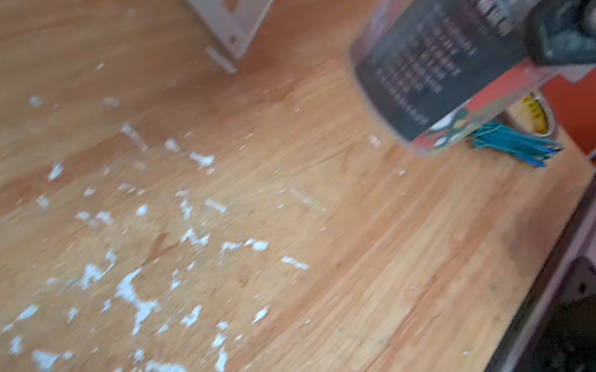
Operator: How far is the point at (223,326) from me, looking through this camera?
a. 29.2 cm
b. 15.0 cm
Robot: a.
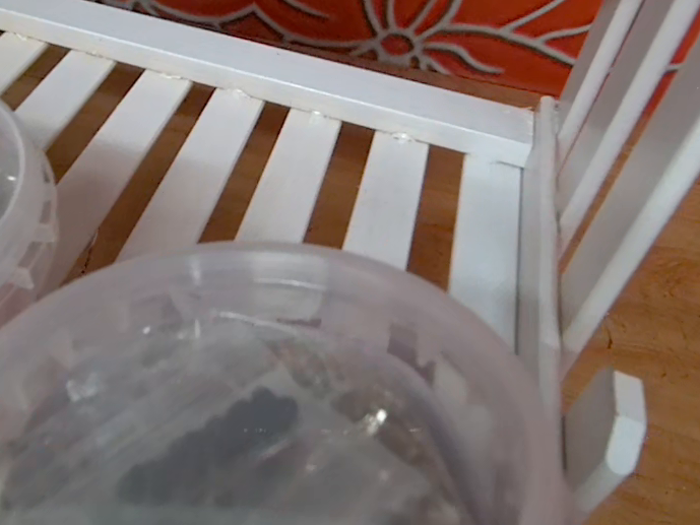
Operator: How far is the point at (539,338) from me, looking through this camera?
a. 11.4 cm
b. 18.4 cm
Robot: b.
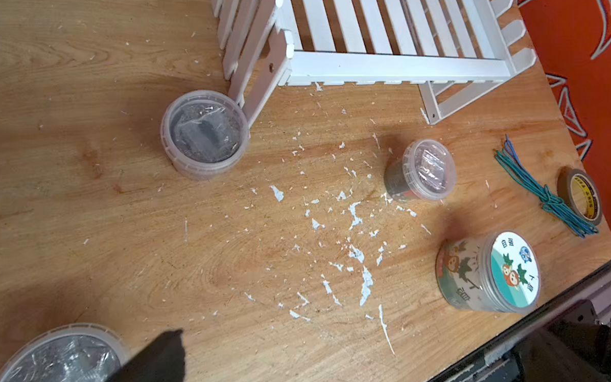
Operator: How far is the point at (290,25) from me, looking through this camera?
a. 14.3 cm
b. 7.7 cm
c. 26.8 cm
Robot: c.
